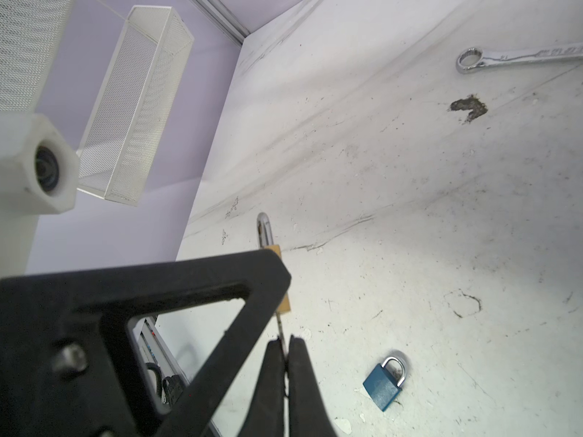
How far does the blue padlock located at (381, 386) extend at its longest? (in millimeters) 41 millimeters
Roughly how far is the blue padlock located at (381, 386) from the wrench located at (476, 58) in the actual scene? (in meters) 0.300 meters
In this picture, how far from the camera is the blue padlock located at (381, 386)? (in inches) 8.4 inches
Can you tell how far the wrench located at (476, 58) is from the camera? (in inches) 9.4 inches
